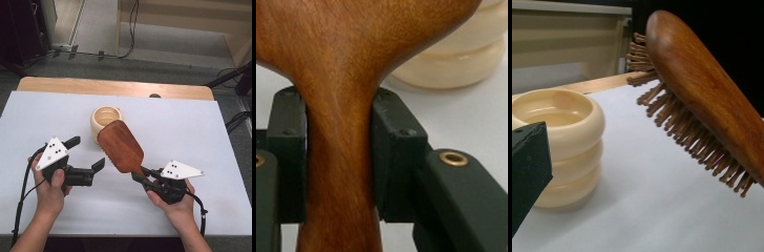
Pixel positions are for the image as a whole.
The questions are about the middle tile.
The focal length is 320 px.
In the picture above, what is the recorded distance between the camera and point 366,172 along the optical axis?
0.084m

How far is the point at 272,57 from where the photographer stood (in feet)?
0.281

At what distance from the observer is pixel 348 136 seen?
8.5cm

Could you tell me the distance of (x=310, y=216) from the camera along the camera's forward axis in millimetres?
80

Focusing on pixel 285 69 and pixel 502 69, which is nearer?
pixel 285 69

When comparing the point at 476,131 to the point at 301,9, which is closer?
the point at 301,9

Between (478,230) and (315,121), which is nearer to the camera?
(478,230)

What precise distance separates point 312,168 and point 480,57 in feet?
0.679

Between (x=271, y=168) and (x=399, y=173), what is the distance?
1.15 inches

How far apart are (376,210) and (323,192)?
0.015 meters

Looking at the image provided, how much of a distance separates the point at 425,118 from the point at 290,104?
0.567 feet

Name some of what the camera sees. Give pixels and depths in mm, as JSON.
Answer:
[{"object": "hairbrush handle", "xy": [340, 163], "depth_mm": 82}, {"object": "cup", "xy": [469, 38], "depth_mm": 239}]

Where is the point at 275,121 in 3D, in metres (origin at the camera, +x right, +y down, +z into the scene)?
(-0.026, -0.001, 0.075)

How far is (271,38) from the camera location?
84 mm

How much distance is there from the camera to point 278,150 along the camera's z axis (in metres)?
0.069

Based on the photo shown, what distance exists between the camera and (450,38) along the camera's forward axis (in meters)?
0.237

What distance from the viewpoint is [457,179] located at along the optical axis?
0.067 m

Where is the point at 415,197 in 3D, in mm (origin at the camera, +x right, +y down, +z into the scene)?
(7, 16, 76)
